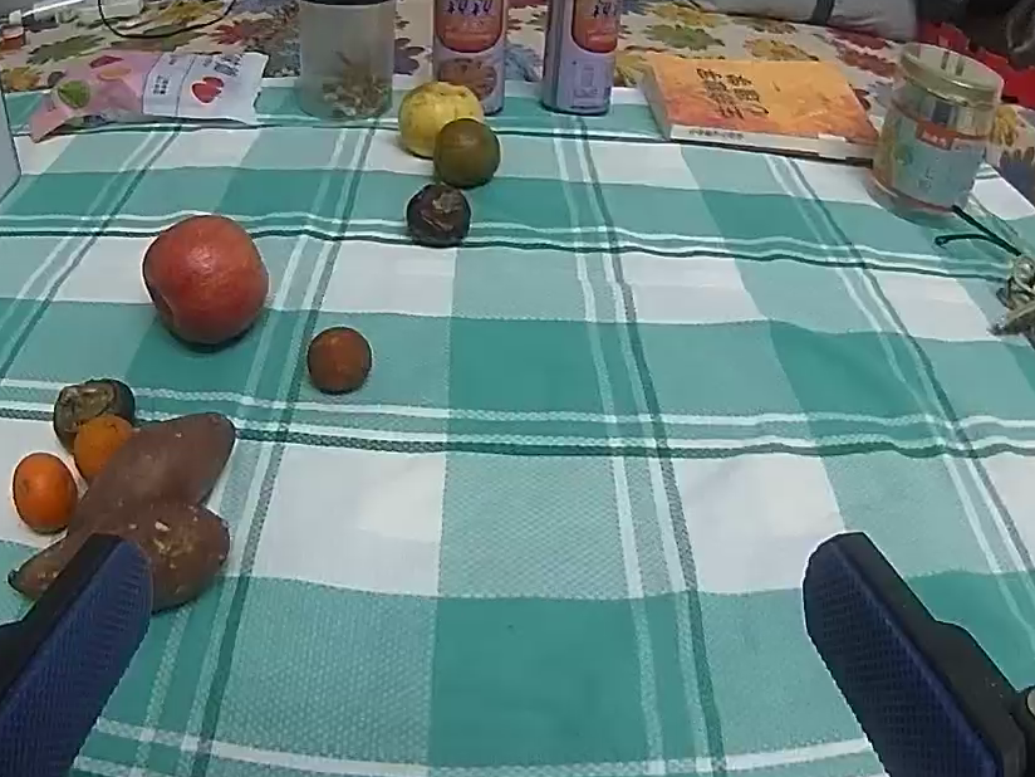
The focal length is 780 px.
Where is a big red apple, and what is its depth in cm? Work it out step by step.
Pixel: (206, 270)
Opposite edges: (184, 221), (230, 340)
Size in pixels = sqrt((230 - 184)**2 + (340 - 221)**2) = 128 px
Physical size ~ 6.5 cm
Distance from the camera = focal length * physical size / size in pixels = 780 * 6.5 / 128 = 39.6 cm
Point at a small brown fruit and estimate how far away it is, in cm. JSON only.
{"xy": [338, 355], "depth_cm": 36.1}
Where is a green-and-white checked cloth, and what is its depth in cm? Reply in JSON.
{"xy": [499, 770], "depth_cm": 22.4}
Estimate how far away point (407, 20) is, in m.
1.168
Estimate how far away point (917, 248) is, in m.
0.503
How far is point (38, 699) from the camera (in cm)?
7.0
